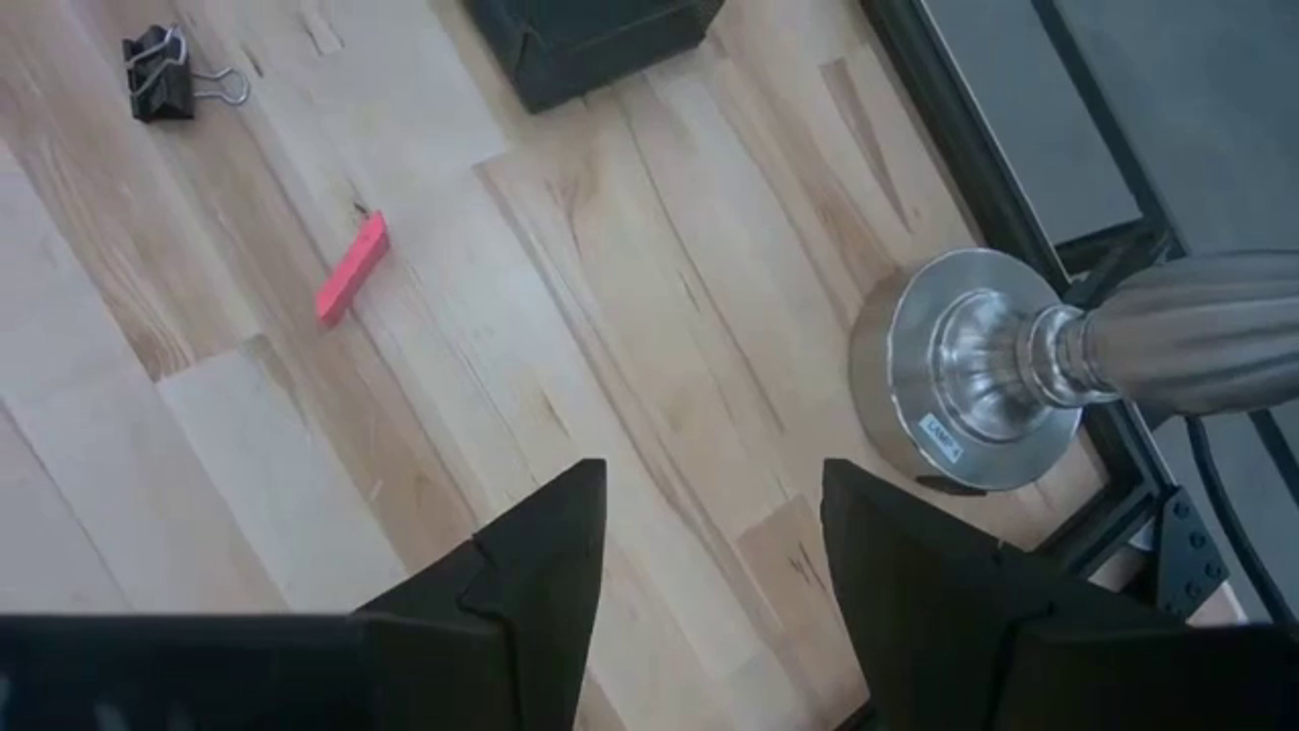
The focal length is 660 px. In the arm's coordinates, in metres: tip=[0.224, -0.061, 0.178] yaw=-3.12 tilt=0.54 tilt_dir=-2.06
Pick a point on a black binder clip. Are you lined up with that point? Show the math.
Black binder clip: pixel (159, 78)
Where the gripper would land: (551, 452)
Offset right in the picture ≈ -0.161 m
Offset up in the picture ≈ 0.148 m
Picture right, in the arm's axes = (cos(yaw), sin(yaw)) = (cos(-3.12), sin(-3.12)) = (-1.000, -0.022)
Picture up, in the arm's axes = (-sin(yaw), cos(yaw)) = (0.022, -1.000)
Move = offset right × picture right + offset up × picture up = -0.161 × (-1.000, -0.022) + 0.148 × (0.022, -1.000) = (0.164, -0.144) m
New position = tip + move = (0.224, -0.061) + (0.164, -0.144) = (0.388, -0.205) m
Length of the move = √(0.164² + (-0.144)²) = 0.218 m
Lined up (within 0.02 m)? 0.218 ≥ 0.02, so no
